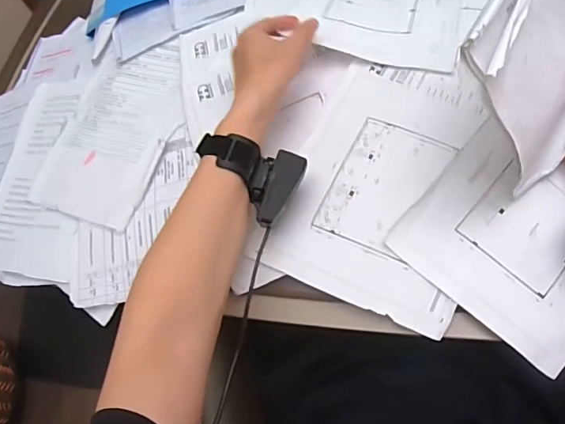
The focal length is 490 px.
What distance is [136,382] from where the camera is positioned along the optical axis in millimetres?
308

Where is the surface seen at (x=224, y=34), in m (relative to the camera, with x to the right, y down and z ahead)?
(-0.083, -0.232, 0.607)

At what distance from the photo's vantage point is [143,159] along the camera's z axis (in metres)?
0.554

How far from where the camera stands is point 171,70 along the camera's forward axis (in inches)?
23.82

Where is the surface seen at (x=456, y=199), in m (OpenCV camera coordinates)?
(0.165, -0.013, 0.444)

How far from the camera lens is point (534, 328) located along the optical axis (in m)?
0.383

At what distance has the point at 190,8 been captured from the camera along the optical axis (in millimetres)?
644

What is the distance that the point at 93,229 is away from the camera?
0.532 m

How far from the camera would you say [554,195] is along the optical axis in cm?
41.7

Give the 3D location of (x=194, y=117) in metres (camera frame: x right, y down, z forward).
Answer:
(-0.106, -0.112, 0.567)

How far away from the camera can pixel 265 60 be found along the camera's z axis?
465 mm

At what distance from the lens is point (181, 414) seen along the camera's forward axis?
0.313m

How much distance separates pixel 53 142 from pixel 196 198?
332 millimetres
